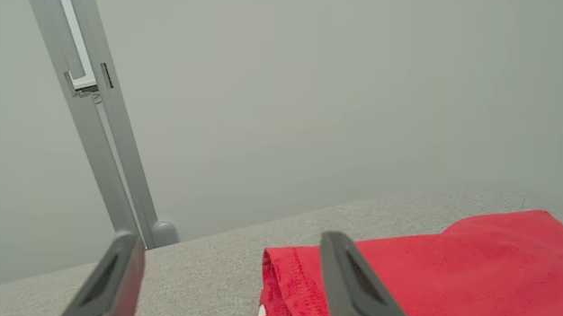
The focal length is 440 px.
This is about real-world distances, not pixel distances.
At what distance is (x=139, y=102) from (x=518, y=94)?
1.972ft

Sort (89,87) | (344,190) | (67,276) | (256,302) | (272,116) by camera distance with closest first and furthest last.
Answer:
(256,302), (67,276), (89,87), (272,116), (344,190)

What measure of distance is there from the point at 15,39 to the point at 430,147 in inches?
25.61

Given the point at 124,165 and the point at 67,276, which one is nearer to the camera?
the point at 67,276

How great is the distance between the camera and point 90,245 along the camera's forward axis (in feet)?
2.260

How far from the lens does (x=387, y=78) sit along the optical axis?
720 millimetres

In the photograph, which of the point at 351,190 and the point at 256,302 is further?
the point at 351,190

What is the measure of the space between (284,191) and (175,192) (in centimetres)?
18.1

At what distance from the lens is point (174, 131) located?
0.666 m

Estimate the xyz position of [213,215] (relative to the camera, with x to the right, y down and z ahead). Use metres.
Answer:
(-0.115, 0.096, 0.737)

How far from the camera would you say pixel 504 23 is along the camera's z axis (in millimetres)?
732

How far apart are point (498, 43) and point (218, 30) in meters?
0.428

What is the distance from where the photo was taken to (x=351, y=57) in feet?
2.275

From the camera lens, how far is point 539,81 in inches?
30.77

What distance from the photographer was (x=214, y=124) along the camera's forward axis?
0.677 meters

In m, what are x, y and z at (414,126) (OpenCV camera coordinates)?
(0.209, -0.049, 0.760)

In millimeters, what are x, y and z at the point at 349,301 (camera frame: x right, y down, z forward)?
(13, 28, 86)

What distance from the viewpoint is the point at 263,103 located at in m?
0.685

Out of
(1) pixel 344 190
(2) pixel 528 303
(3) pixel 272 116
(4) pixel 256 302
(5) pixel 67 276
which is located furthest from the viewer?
(1) pixel 344 190

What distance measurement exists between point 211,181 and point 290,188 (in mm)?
133

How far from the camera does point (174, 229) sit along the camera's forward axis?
2.386 ft

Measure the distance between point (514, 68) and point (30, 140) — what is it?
0.750 meters

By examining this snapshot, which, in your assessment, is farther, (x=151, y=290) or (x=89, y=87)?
(x=89, y=87)
